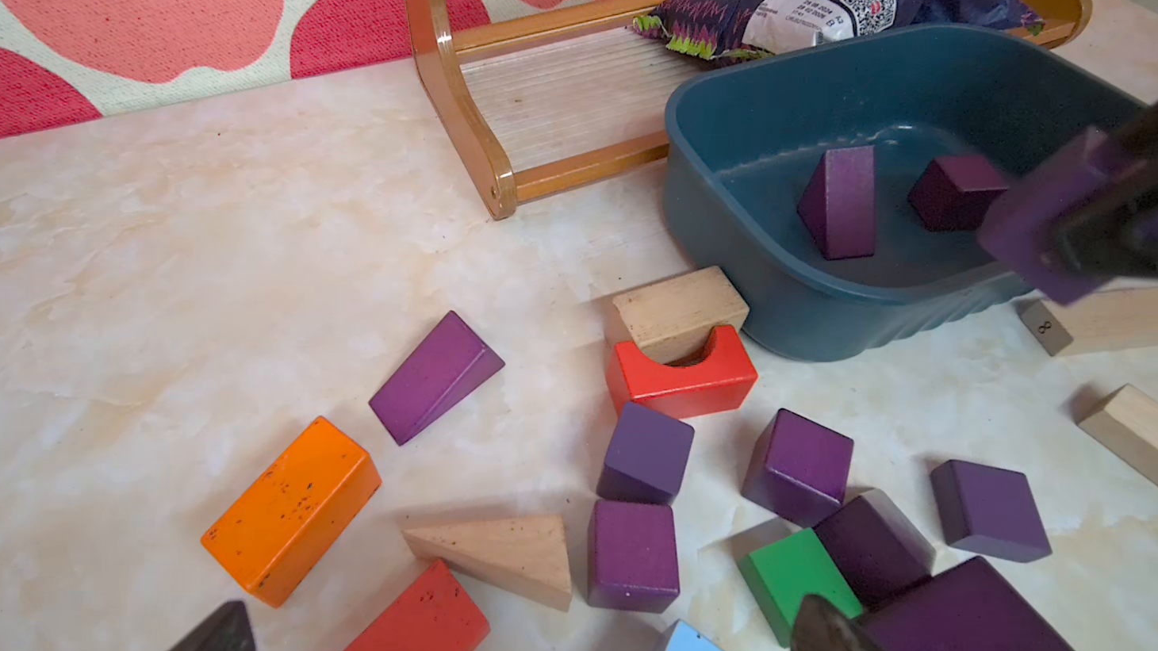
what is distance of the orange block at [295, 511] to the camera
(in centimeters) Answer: Close to 19.9 cm.
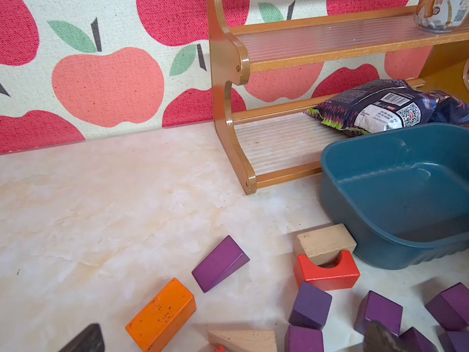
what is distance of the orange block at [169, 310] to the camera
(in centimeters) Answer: Close to 23.8 cm.
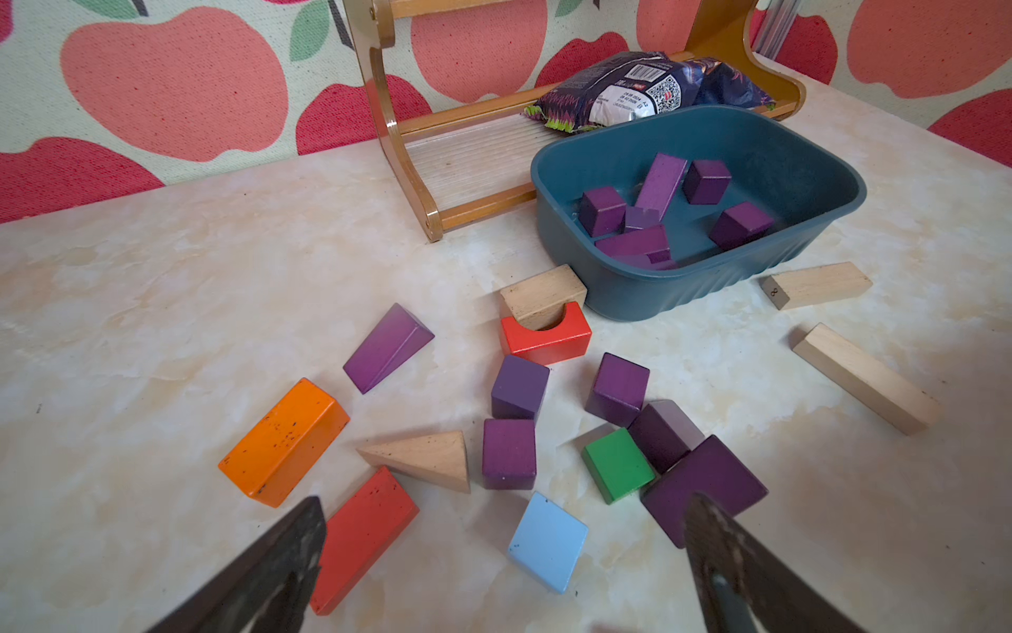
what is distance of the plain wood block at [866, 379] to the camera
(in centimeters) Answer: Close to 23.3 cm.
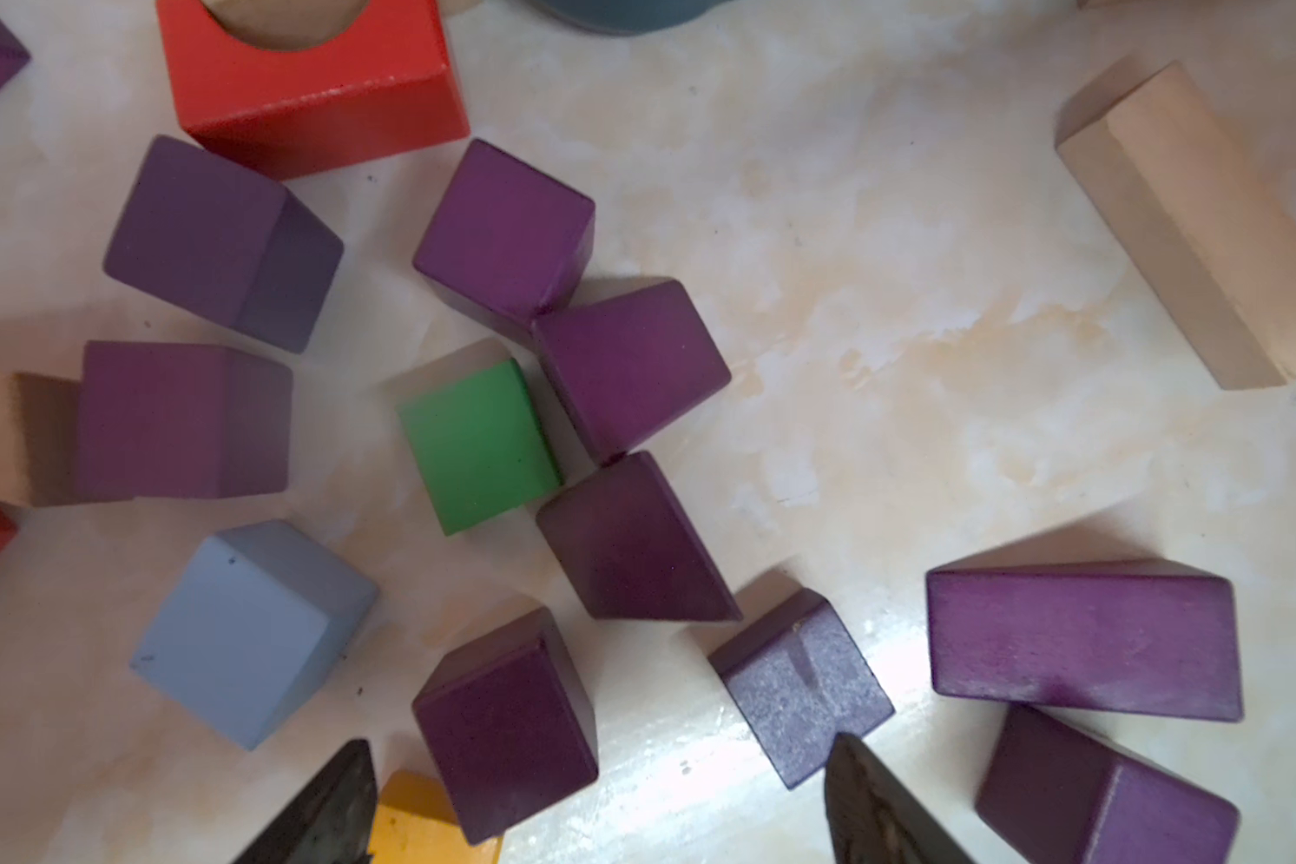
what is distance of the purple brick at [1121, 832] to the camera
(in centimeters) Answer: Close to 12.1 cm.
